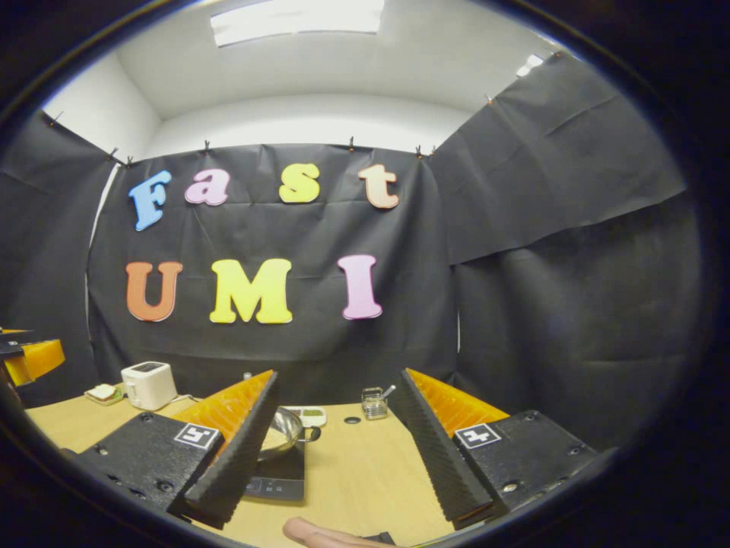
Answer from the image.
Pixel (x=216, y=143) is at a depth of 110.6 cm.
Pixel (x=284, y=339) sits 92.3 cm from the camera.
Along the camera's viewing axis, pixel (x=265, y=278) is 98.3 cm out.
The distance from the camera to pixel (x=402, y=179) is 122.8 cm.
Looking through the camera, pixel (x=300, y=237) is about 106.5 cm away.
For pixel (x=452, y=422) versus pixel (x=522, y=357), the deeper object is pixel (x=522, y=357).
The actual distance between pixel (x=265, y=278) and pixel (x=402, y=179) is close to 90.9 cm.
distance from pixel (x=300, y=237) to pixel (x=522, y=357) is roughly 104.6 cm
